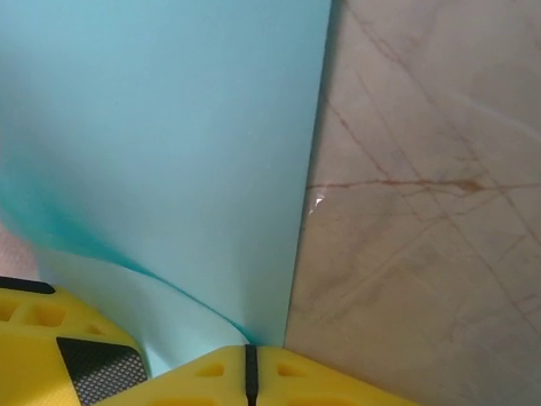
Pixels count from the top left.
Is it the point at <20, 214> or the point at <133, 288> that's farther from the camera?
the point at <20, 214>
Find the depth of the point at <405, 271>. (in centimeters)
roughly 6.4 cm
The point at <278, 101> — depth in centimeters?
roughly 6.4 cm
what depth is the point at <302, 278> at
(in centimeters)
roughly 7.7 cm
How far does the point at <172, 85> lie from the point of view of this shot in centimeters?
roughly 7.4 cm
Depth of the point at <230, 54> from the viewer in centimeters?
roughly 6.5 cm
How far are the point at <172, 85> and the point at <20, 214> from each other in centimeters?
roughly 9.1 cm
